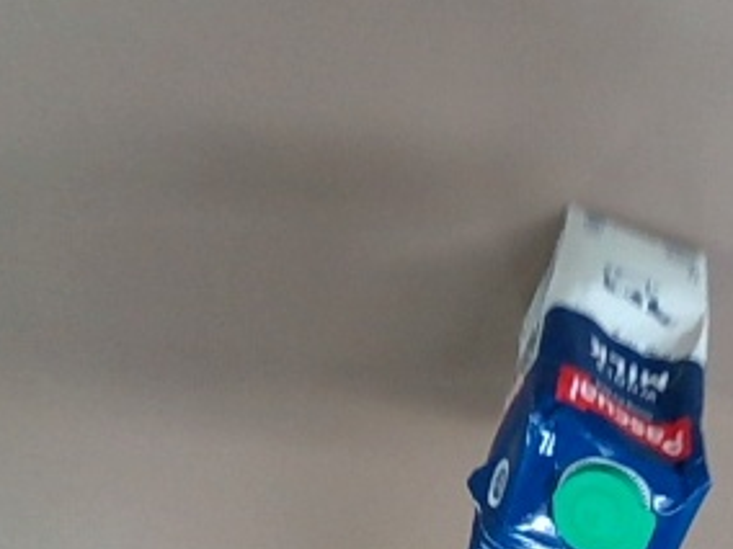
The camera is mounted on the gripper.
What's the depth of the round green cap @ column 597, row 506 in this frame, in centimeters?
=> 33.5
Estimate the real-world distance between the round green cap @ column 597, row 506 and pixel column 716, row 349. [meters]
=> 0.215
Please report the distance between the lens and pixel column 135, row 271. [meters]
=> 0.581
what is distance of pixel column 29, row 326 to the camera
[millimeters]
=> 612
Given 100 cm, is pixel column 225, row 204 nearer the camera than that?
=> Yes.
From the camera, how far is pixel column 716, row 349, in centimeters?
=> 51.7
